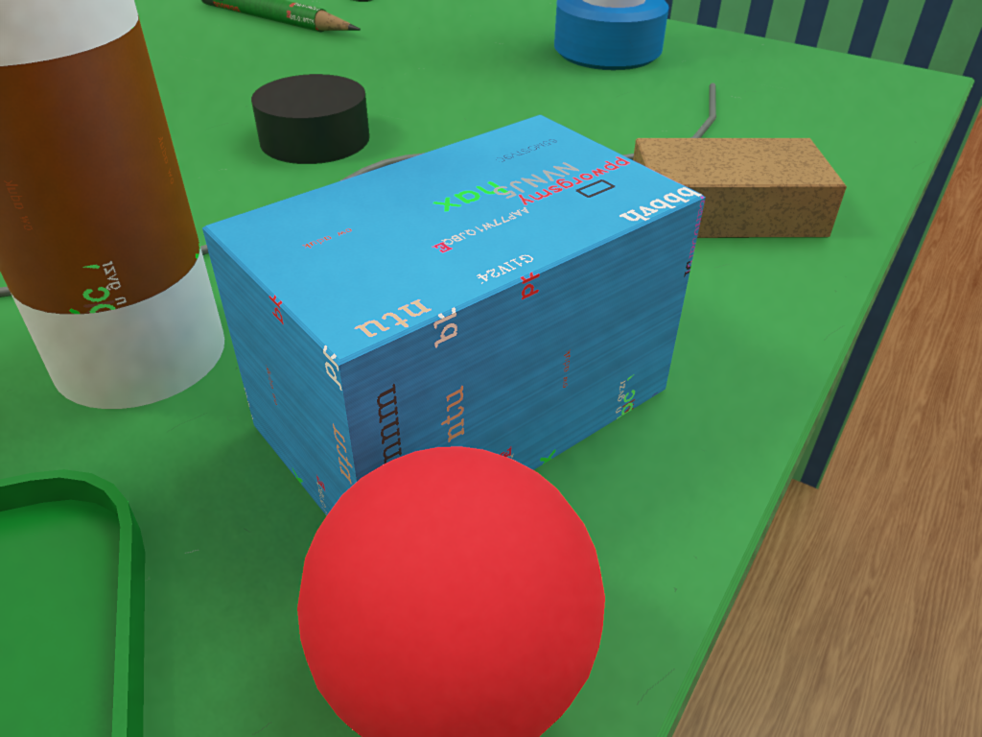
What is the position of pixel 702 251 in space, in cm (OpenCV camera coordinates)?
(9.3, -5.1, 34.6)

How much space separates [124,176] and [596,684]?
7.41 inches

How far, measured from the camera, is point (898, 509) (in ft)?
3.514

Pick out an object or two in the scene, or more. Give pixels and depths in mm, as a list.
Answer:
- box [456,302]: 186 mm
- cap [311,118]: 390 mm

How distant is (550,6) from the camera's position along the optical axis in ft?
2.002

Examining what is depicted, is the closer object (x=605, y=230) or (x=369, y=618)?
(x=369, y=618)

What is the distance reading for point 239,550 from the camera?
0.224 metres

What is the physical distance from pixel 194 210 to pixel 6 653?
225 millimetres

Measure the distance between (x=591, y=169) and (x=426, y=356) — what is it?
90 millimetres

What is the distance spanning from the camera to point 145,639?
0.203 metres

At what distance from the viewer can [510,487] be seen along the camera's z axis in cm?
16.0

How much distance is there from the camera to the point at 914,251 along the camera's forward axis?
33.33 inches

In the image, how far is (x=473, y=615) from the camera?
0.468 feet

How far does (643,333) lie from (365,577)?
132mm

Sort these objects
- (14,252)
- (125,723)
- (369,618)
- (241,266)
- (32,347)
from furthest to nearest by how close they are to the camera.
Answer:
(32,347)
(14,252)
(241,266)
(125,723)
(369,618)

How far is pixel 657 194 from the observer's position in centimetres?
22.7

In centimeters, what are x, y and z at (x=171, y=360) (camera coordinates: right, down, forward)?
(-10.7, -0.3, 26.5)

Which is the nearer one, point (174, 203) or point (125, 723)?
point (125, 723)
